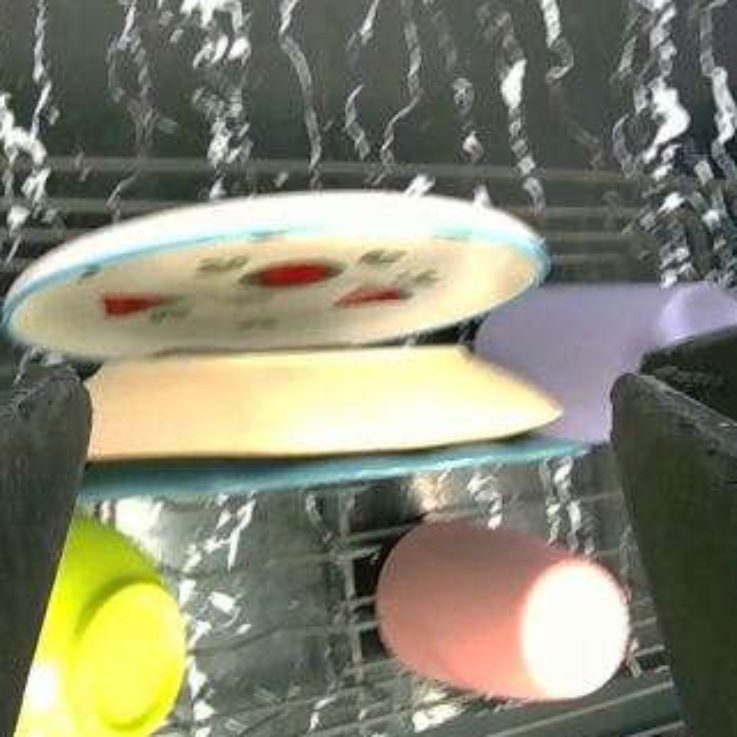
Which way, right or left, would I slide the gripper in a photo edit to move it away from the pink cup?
left
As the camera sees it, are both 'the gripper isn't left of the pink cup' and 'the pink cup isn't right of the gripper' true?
no
